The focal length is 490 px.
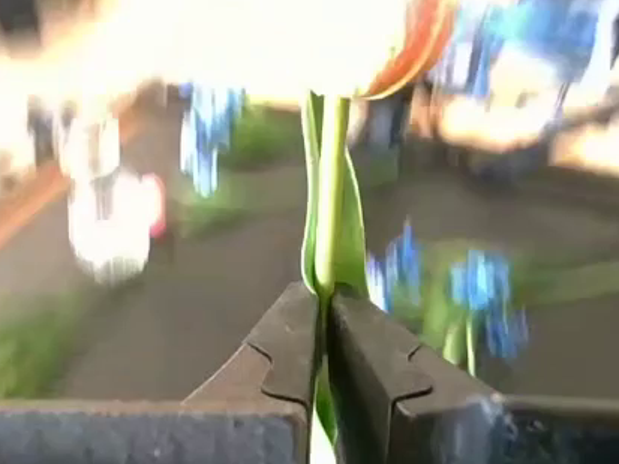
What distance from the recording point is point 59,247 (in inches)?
19.91

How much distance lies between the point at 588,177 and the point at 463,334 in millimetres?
326

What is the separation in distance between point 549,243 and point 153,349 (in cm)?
44.0

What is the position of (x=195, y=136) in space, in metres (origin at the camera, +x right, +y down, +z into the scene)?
(-0.164, -0.136, 0.684)

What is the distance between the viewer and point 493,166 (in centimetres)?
61.7

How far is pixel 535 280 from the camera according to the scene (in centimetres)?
51.5

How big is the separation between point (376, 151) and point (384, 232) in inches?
5.81

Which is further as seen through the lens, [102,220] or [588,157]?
[588,157]

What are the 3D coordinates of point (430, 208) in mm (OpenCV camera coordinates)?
(145, -28, 594)

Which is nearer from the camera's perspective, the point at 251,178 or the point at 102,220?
the point at 102,220

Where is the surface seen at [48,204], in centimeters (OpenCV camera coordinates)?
(-31.2, -3.3, 55.8)

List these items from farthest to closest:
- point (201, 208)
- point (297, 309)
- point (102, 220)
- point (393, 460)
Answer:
point (201, 208) > point (102, 220) > point (297, 309) > point (393, 460)

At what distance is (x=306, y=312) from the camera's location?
0.087 metres

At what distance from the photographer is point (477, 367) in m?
0.431

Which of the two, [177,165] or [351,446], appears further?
[177,165]

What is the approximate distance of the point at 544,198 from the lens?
0.615m

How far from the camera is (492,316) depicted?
473mm

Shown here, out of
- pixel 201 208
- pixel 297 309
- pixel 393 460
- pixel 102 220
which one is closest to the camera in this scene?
pixel 393 460

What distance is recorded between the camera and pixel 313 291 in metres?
0.099

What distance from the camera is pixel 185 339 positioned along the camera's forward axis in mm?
432

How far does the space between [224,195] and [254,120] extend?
157mm

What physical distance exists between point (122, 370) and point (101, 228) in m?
0.125

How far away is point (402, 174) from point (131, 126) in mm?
398
